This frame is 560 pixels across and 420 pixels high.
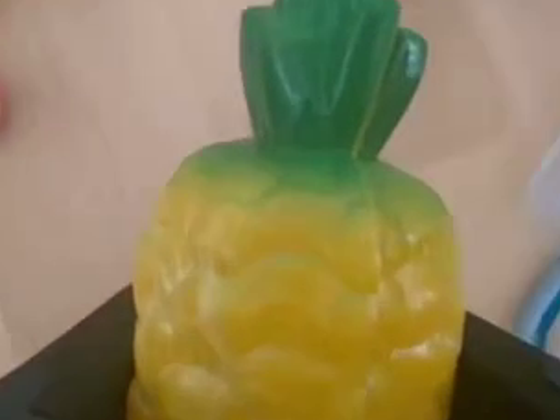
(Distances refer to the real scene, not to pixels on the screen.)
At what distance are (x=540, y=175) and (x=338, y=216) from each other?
0.162 metres

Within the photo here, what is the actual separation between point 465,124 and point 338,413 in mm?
162

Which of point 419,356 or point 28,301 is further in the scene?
point 28,301

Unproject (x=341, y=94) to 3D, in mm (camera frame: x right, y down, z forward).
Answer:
(8, -15, 81)

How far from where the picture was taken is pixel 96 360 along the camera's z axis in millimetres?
70

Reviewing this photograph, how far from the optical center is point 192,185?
7.8cm

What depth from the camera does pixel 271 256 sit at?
7.0cm

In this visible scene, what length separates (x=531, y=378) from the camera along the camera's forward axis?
7.2 centimetres

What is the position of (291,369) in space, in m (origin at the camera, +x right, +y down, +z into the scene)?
(0.001, 0.018, 0.067)

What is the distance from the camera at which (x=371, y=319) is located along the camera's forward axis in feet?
0.226

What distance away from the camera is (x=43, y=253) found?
20.0cm

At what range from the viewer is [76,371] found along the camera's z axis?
0.067 m

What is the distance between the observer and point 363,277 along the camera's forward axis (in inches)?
2.72

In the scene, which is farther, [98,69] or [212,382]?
[98,69]

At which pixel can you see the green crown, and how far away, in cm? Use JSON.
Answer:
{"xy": [328, 41], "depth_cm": 8.2}

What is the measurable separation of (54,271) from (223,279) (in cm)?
14.9

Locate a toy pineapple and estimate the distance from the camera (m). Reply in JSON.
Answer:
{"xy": [295, 334], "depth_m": 0.067}

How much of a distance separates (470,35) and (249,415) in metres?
0.180

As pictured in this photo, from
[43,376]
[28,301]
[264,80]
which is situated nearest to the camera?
[43,376]
